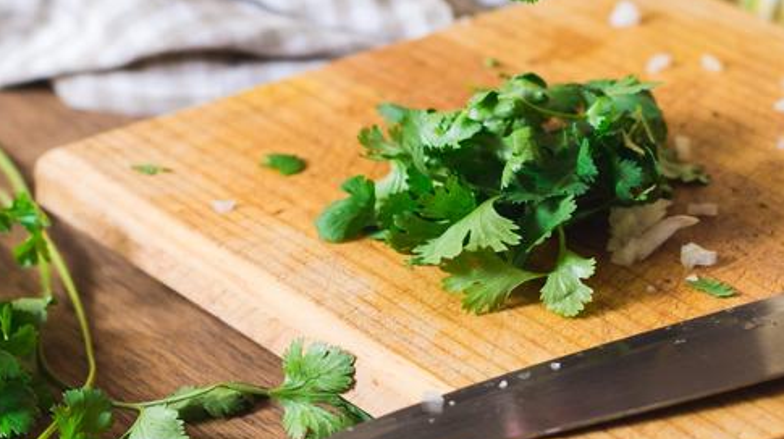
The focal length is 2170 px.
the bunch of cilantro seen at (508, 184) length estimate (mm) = 131
